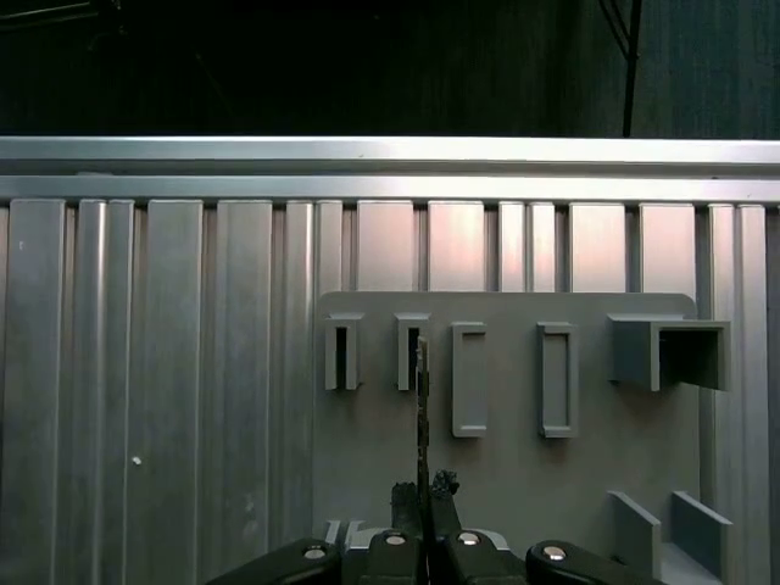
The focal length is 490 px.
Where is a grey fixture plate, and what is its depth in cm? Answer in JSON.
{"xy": [511, 486], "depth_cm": 25.8}
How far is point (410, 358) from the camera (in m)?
0.244
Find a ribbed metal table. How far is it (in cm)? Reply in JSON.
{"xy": [159, 367], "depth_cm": 26.7}
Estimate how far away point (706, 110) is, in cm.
110.0
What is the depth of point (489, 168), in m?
0.271
